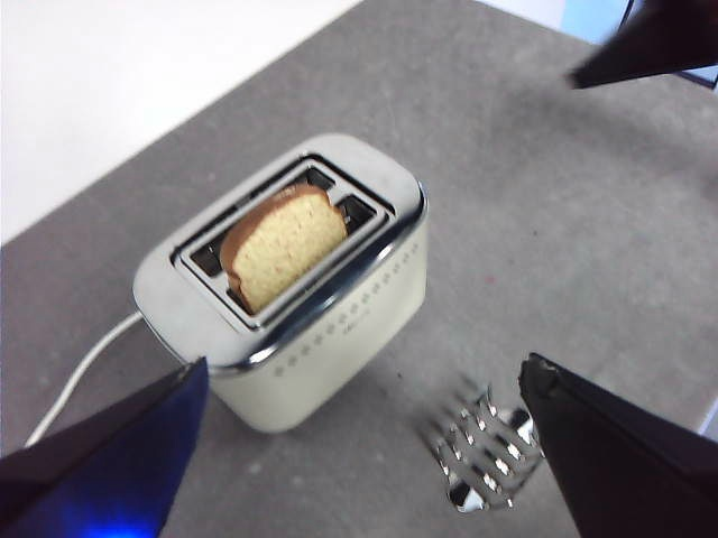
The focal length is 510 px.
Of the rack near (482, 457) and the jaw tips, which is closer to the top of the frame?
the jaw tips
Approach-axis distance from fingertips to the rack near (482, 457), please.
28.4 cm
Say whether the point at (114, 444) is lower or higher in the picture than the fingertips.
lower
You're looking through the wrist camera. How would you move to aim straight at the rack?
11.1 cm to the right, 27.2 cm down
